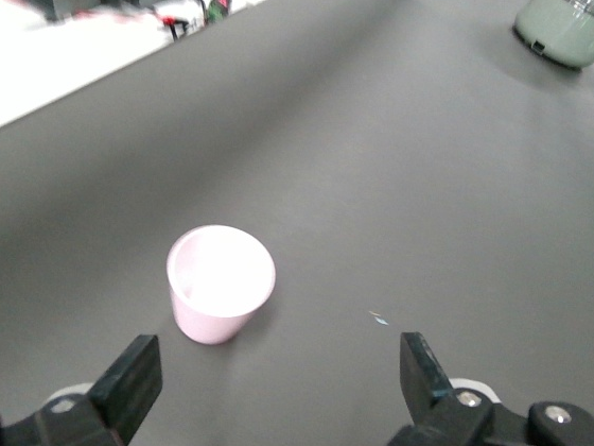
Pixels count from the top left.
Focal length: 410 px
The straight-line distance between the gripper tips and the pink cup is 7.5 inches.
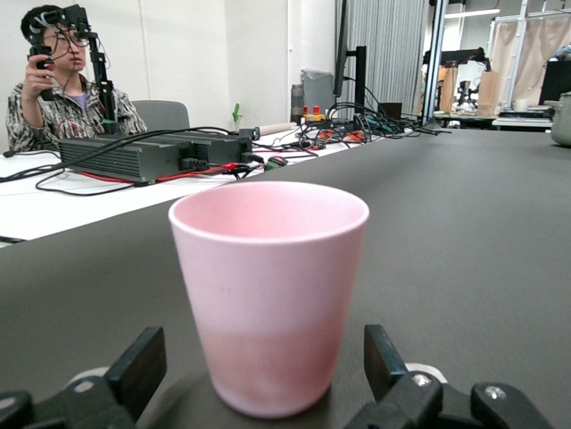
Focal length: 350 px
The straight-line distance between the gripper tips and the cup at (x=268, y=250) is 3.3 inches.
